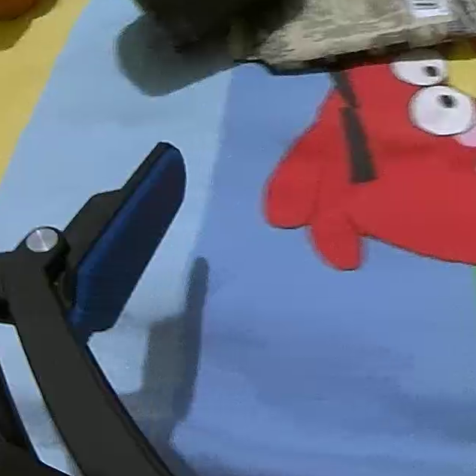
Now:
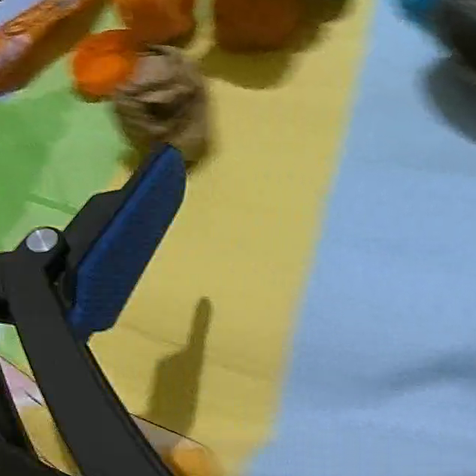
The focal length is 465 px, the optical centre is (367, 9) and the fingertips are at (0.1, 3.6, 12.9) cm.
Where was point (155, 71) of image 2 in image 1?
out of view
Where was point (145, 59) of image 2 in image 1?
out of view
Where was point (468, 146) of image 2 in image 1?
[138, 96]
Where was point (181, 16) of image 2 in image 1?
out of view
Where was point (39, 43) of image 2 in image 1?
out of view
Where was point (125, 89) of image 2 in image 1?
out of view
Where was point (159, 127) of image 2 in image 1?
out of view
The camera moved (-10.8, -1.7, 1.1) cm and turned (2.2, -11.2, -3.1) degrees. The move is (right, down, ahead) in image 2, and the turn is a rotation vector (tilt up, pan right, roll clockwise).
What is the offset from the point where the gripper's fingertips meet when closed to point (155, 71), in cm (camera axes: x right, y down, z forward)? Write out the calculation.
Same point in image 1: out of view, so can't triangulate
Depth ≈ 17.5 cm
Right of the camera ≈ -8.7 cm
Down from the camera ≈ 2.6 cm
From the fingertips = (right, down, depth) − fingertips = (-8.7, 2.6, 17.5) − (0.1, 3.6, 12.9) = (-8.8, -1.0, 4.6) cm
Between the fingers? no
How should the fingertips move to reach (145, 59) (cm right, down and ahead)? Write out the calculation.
Same point in image 1: out of view, so can't triangulate
Depth ≈ 17.9 cm
Right of the camera ≈ -9.4 cm
Down from the camera ≈ 2.1 cm
From the fingertips = (right, down, depth) − fingertips = (-9.4, 2.1, 17.9) − (0.1, 3.6, 12.9) = (-9.5, -1.5, 5.0) cm
Between the fingers? no
